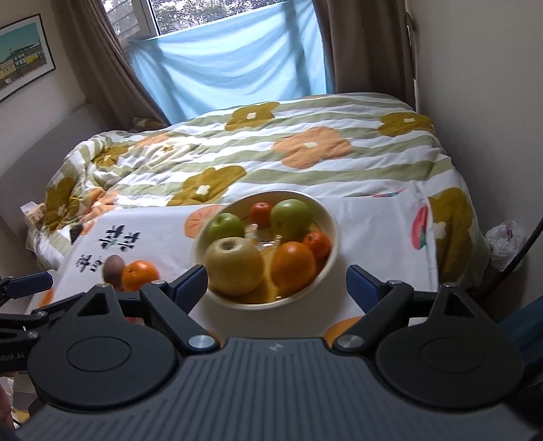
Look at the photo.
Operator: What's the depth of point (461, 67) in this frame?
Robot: Roughly 63.4 cm from the viewpoint.
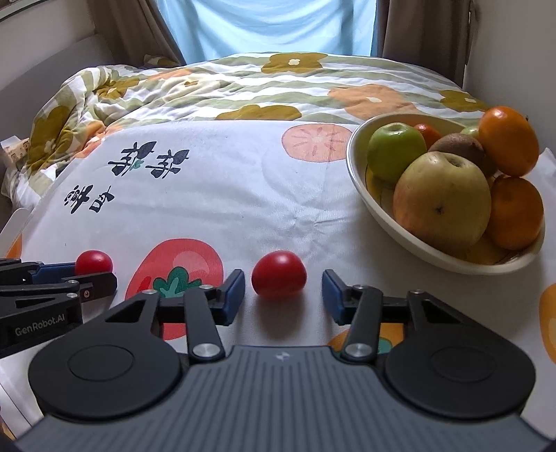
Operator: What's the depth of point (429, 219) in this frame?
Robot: Roughly 13.6 cm from the viewpoint.
